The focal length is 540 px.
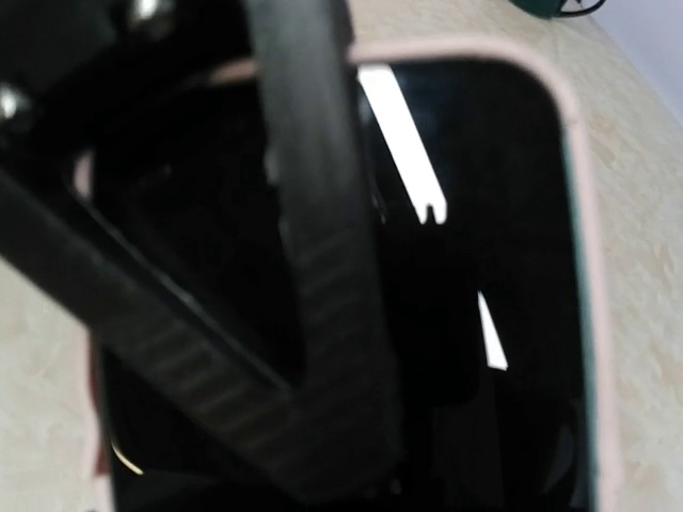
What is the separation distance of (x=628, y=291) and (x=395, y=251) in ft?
1.123

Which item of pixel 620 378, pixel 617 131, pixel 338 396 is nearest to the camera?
pixel 338 396

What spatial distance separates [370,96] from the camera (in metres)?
0.070

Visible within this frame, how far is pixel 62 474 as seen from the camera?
0.185 meters

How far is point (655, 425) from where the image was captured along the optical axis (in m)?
0.293

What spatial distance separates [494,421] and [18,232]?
0.214 ft

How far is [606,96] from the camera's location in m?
0.513

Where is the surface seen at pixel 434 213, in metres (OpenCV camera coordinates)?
(0.013, -0.006, 0.071)

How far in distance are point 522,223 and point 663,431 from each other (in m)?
0.303

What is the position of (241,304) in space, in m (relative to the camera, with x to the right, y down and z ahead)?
(-0.013, 0.007, 0.073)

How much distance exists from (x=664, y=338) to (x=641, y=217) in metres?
0.117

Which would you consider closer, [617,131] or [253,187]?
[253,187]

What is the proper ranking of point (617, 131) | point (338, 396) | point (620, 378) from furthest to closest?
point (617, 131)
point (620, 378)
point (338, 396)

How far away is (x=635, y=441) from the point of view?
0.281 m

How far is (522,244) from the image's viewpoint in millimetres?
70

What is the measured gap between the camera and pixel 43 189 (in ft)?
0.205

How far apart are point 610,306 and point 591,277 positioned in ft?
1.007

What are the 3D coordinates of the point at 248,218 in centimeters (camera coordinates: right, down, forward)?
(-1.2, -0.5, 7.4)

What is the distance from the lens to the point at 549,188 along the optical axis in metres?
0.069

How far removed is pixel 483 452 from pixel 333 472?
2.1 centimetres

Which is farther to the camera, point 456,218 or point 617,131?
point 617,131

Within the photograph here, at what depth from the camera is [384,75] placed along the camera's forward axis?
0.231 ft

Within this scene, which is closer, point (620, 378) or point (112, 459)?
point (112, 459)
